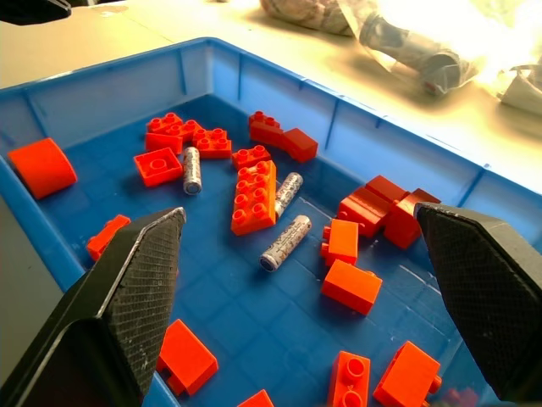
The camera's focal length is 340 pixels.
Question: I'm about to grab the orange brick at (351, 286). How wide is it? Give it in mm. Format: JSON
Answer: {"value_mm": 29}

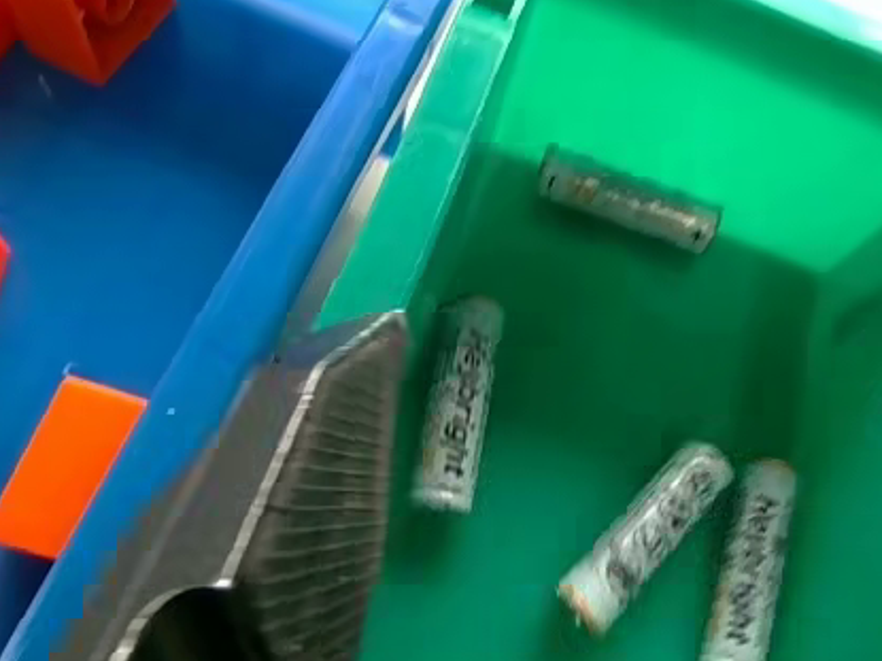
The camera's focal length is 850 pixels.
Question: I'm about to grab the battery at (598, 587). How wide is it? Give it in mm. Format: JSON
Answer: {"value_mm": 13}

